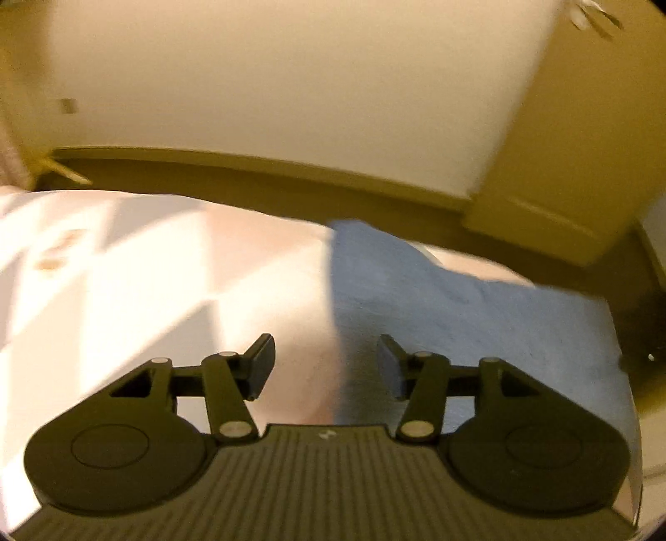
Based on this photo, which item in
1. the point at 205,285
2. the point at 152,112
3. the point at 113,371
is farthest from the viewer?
the point at 152,112

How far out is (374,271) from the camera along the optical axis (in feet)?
0.837

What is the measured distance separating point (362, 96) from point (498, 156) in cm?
51.5

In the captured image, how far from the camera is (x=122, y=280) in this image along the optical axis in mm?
252

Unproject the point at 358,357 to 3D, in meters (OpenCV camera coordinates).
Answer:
(0.023, 0.067, 0.222)

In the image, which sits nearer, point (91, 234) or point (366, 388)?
point (366, 388)

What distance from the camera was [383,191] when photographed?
125.7cm

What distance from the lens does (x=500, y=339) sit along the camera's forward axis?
238mm

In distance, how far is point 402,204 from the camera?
124.8 centimetres

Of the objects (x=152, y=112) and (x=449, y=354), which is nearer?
(x=449, y=354)

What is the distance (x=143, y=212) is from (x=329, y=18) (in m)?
0.825

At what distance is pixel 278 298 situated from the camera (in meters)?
0.268

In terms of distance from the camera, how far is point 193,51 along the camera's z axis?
82.5 centimetres

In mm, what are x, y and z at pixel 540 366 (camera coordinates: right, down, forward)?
(193, 91, 222)

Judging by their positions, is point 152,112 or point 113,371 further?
point 152,112

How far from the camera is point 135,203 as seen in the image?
1.101 feet

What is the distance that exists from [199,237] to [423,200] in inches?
44.55

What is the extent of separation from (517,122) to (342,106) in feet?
1.961

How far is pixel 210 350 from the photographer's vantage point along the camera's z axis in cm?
22.8

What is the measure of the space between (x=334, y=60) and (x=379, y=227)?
0.639 m

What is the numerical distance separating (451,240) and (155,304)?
3.715 ft

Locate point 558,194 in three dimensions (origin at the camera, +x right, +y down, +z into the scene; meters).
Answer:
(0.908, -0.282, 0.948)

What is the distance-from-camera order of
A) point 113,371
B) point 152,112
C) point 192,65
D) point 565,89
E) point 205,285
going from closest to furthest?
point 113,371
point 205,285
point 565,89
point 192,65
point 152,112
